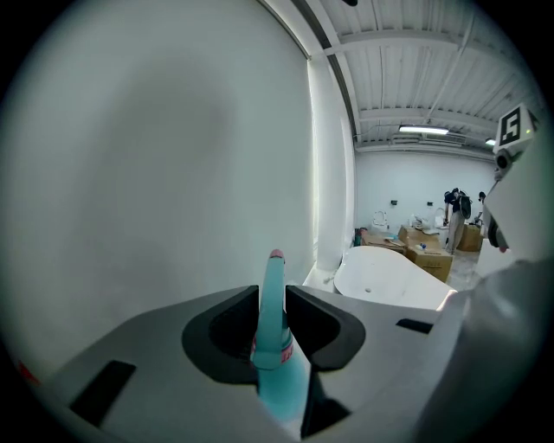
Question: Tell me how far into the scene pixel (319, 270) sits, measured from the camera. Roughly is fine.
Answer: The camera is 1066 millimetres from pixel (319, 270).

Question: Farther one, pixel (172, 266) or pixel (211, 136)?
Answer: It would be pixel (211, 136).

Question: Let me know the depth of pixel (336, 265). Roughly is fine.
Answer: Pixel (336, 265) sits about 1004 millimetres away.

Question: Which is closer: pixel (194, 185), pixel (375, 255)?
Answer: Pixel (194, 185) is nearer.

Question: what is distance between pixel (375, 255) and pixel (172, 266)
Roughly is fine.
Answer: ~1425 millimetres

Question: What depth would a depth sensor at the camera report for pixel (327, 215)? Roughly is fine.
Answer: It's 939 millimetres away.

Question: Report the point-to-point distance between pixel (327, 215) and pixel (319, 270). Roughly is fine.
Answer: That's roughly 485 millimetres.

